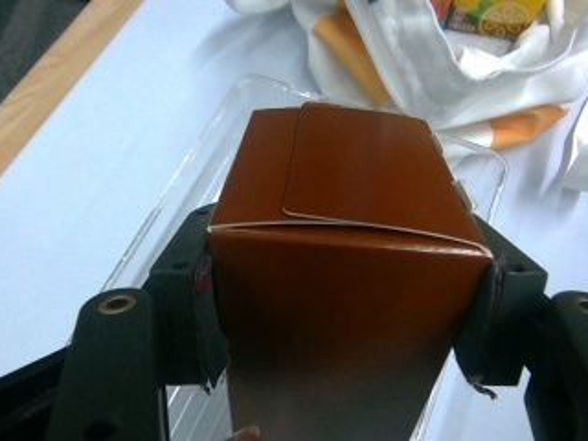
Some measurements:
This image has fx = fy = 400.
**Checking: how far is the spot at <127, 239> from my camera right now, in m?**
0.285 m

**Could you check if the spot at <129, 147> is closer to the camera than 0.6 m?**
Yep

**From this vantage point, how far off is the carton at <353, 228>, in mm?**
78 mm

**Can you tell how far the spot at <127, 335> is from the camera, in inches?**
2.5 in

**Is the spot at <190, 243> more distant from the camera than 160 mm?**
Nope

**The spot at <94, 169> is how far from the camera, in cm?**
31.1 cm

